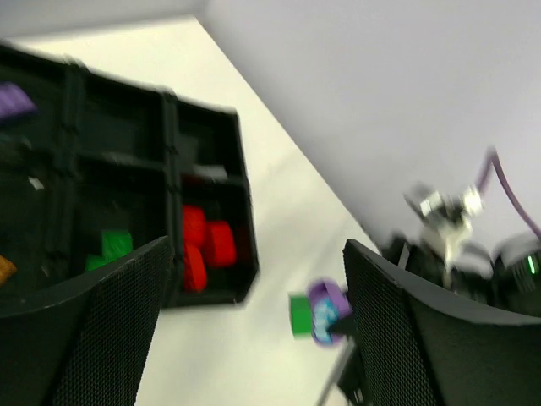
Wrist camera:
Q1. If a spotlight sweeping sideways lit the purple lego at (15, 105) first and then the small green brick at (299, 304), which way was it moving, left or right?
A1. Right.

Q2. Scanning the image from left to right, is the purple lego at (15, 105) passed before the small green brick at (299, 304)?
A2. Yes.

